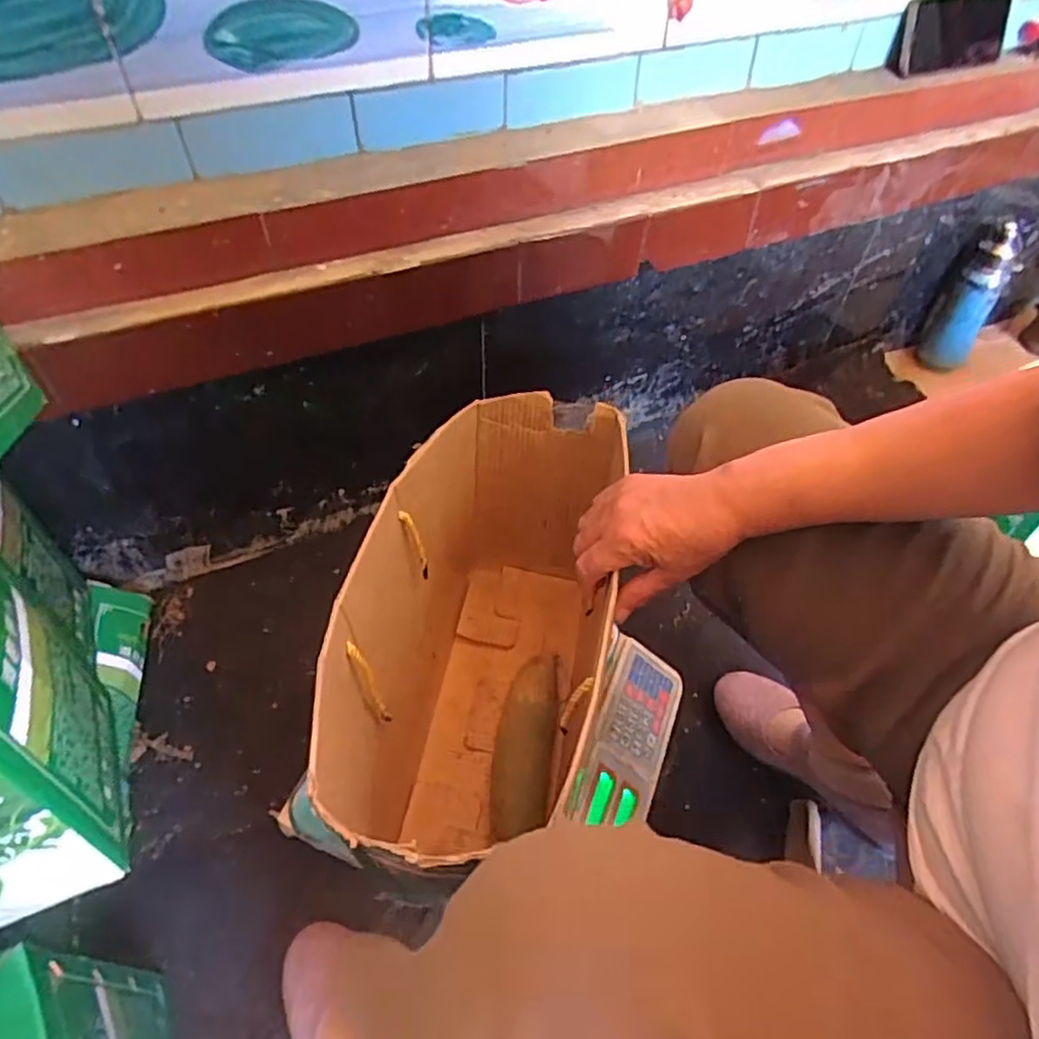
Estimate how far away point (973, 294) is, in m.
1.07
